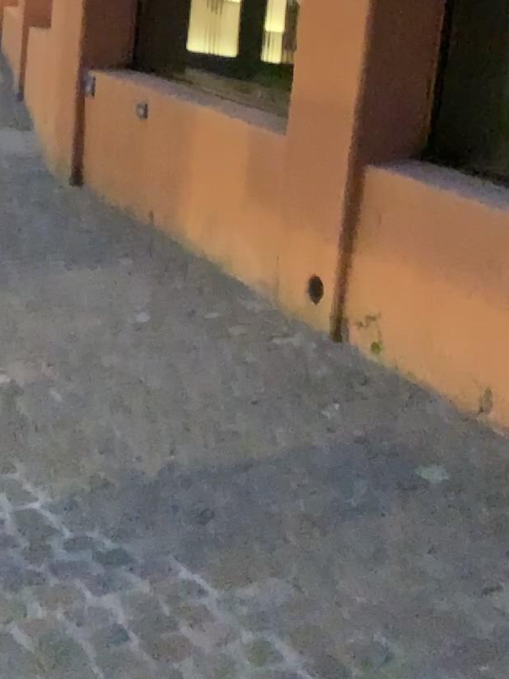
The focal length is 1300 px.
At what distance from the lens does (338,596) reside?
112 inches

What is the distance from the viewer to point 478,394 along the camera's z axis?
13.1 feet

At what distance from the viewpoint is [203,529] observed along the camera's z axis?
315cm

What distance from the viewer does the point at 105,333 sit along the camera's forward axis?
4580mm

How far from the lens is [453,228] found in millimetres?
4077

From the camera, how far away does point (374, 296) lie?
4.51 metres

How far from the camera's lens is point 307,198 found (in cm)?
479
